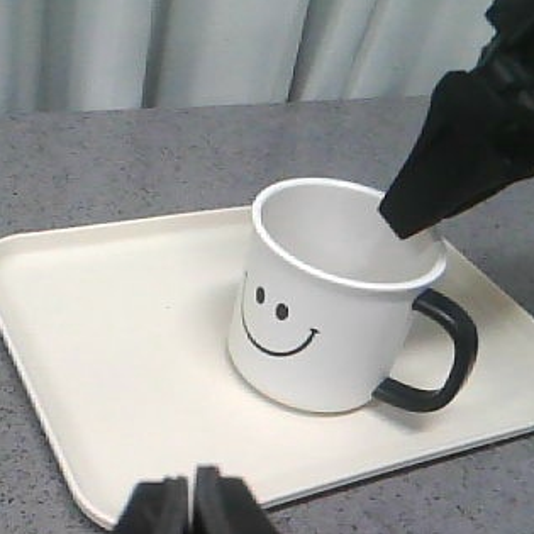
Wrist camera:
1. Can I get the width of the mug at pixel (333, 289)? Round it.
Around 11 cm, I'd say.
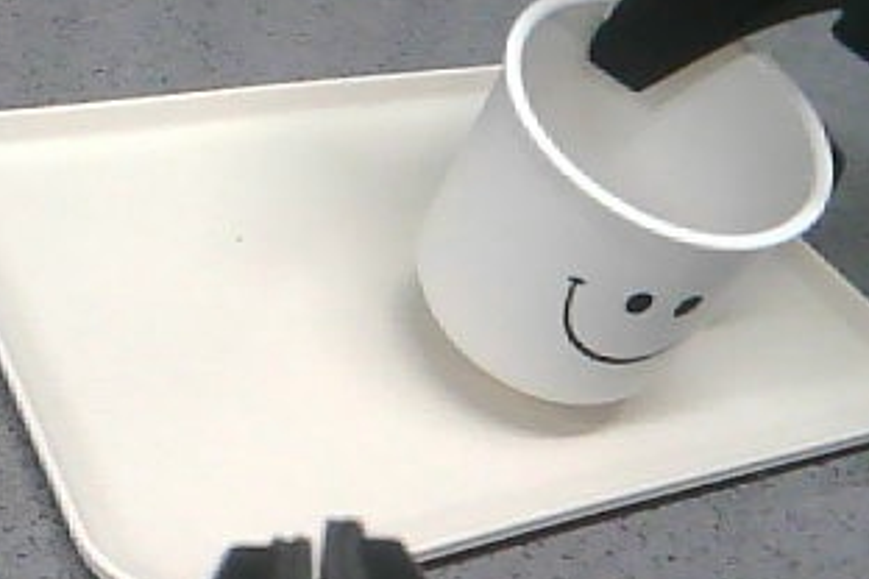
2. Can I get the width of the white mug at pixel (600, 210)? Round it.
Around 8 cm, I'd say.
